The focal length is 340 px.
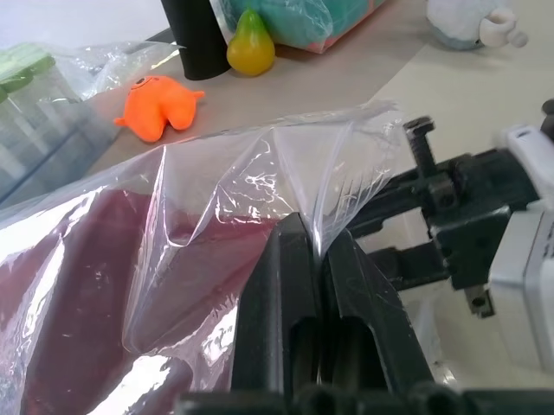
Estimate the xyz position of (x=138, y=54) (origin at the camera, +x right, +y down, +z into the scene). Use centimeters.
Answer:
(-16.3, -18.3, 40.2)

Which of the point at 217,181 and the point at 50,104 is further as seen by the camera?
the point at 50,104

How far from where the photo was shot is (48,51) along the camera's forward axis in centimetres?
33.0

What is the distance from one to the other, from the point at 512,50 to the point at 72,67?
0.459 m

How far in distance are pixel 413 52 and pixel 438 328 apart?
329mm

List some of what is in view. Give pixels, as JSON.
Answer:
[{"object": "clear plastic bag", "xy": [259, 164]}]

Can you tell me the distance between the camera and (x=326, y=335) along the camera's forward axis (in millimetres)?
66

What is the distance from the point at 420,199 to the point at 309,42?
337 mm

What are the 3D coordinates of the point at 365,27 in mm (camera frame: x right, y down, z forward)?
(122, -247, 459)

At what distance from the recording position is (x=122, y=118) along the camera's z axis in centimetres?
37.6

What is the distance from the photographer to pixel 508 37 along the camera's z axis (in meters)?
0.328

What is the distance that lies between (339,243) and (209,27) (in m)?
0.445

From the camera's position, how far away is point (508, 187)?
0.398 ft

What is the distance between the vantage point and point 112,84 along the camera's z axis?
37.6 centimetres

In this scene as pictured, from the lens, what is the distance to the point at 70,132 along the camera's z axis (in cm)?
34.1

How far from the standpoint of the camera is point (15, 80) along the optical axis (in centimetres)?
29.7

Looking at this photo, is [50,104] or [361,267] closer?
[361,267]

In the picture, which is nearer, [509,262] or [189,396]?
[189,396]
